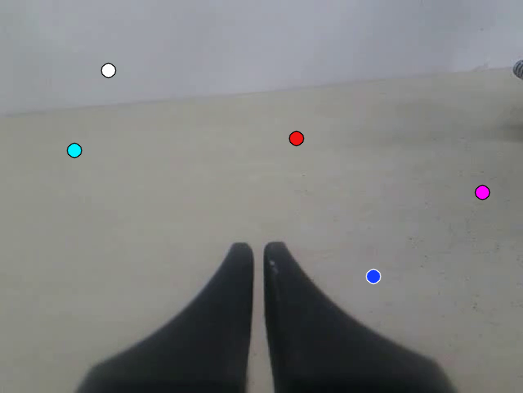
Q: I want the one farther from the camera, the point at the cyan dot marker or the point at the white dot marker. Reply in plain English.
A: Depth comparison of the point at the cyan dot marker and the point at the white dot marker: the farther is the point at the white dot marker.
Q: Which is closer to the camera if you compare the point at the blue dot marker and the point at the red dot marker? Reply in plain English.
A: From the camera's viewpoint, the closer of the point at the blue dot marker and the point at the red dot marker is the point at the blue dot marker.
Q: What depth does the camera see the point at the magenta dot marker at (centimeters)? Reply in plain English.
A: From the viewpoint of this photo, the point at the magenta dot marker is 38.6 centimeters away.
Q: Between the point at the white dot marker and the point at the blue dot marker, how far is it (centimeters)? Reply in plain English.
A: The direct distance between the point at the blue dot marker and the point at the white dot marker works out to 46.0 centimeters.
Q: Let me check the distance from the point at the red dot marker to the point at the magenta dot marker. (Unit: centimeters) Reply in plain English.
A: The estimated distance from the point at the magenta dot marker to the point at the red dot marker is 20.6 centimeters.
